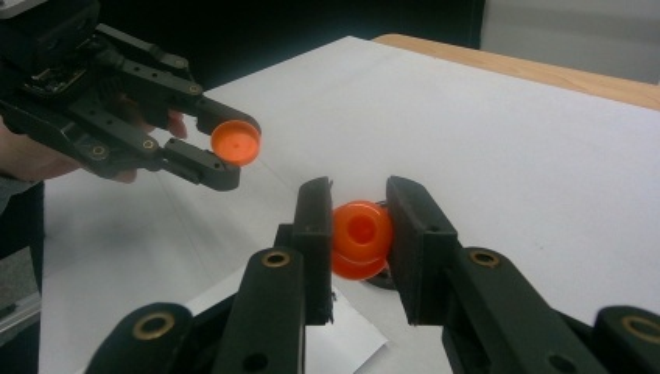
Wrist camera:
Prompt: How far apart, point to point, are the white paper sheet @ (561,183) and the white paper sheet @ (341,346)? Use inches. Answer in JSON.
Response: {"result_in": 8}

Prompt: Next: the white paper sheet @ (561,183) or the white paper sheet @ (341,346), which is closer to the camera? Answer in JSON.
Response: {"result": "white paper sheet @ (341,346)"}

